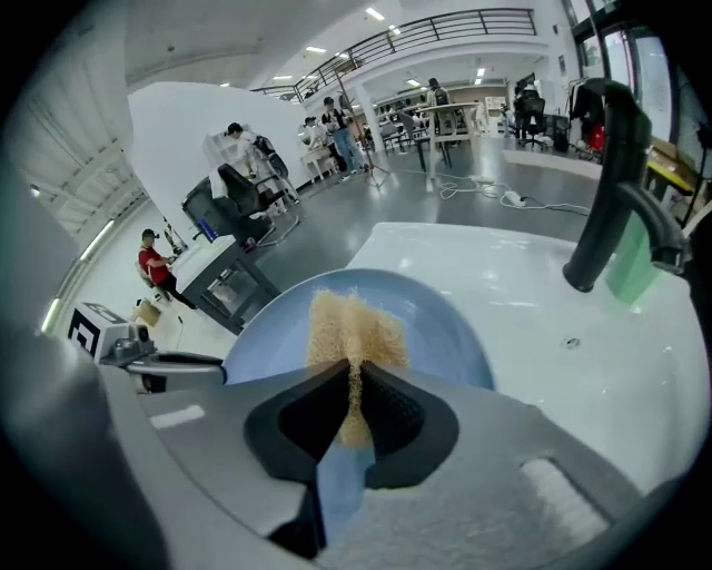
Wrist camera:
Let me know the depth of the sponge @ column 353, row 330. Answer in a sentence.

The range from the camera to the sponge @ column 353, row 330 is 4.3 in.

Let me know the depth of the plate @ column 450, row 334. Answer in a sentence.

The range from the camera to the plate @ column 450, row 334 is 4.4 in.

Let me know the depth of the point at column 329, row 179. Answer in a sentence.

The range from the camera to the point at column 329, row 179 is 127.8 in.

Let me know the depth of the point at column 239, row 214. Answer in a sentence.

The range from the camera to the point at column 239, row 214 is 66.4 in.

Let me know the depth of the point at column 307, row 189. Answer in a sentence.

The range from the camera to the point at column 307, row 189 is 129.6 in.

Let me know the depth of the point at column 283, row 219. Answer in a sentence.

The range from the camera to the point at column 283, row 219 is 93.8 in.

